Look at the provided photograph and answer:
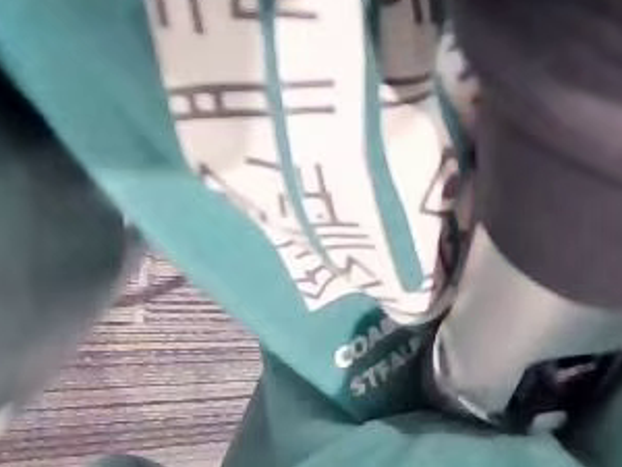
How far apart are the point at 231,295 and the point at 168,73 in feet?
0.118

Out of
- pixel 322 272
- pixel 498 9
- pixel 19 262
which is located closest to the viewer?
pixel 498 9

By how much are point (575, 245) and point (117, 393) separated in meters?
0.592

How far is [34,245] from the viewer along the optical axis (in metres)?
0.141

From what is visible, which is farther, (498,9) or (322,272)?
(322,272)

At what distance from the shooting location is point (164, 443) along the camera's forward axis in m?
0.617

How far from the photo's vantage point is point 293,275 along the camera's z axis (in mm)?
84

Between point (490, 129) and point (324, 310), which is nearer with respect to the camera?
point (490, 129)

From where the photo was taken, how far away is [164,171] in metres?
0.073

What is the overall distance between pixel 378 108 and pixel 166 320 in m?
0.570

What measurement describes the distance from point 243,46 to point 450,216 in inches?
1.10

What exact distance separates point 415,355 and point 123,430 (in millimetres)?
570

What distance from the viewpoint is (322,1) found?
6.4 cm

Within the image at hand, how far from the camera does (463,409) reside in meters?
0.078

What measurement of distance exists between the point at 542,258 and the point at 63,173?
0.361 feet

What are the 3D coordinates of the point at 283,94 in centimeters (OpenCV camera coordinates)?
(-0.3, -1.5, 6.8)

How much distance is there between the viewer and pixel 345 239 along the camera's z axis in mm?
71

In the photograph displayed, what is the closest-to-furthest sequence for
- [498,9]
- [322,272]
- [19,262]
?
[498,9] → [322,272] → [19,262]

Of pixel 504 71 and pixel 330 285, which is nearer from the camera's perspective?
pixel 504 71

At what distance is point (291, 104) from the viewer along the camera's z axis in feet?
0.224

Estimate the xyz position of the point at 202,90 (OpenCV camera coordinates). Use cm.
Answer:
(-1.1, -1.5, 6.9)

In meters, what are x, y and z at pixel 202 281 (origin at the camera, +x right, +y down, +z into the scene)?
(-0.015, 0.007, 0.096)

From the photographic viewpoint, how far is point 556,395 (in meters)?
0.073
